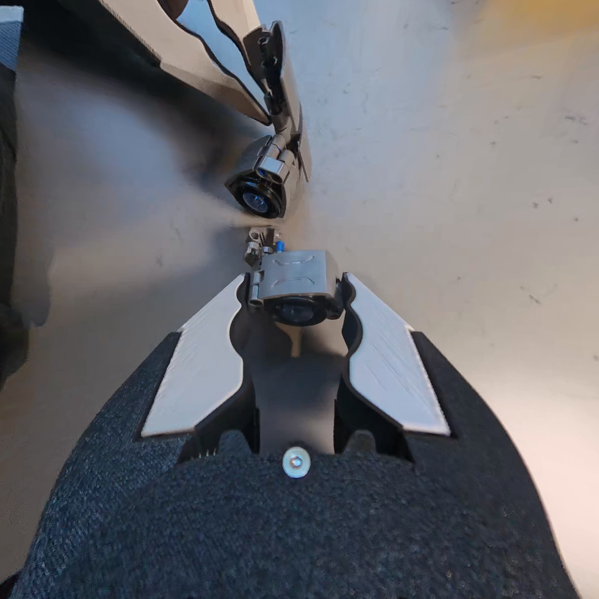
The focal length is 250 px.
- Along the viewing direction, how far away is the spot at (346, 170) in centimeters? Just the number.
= 17.9
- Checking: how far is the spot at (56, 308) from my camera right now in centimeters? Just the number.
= 15.6
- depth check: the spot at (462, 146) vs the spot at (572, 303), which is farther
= spot at (462, 146)
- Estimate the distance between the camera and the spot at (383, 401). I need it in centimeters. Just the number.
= 6.8
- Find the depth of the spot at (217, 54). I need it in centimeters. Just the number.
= 20.3
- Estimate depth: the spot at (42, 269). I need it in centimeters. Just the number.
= 16.2
